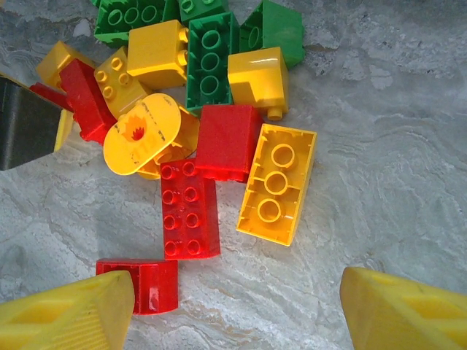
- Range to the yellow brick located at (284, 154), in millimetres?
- Somewhere near 166 mm.
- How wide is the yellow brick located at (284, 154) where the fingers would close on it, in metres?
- The yellow brick located at (284, 154): about 0.033 m.
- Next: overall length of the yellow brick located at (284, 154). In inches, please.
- Probably 2.5 in.
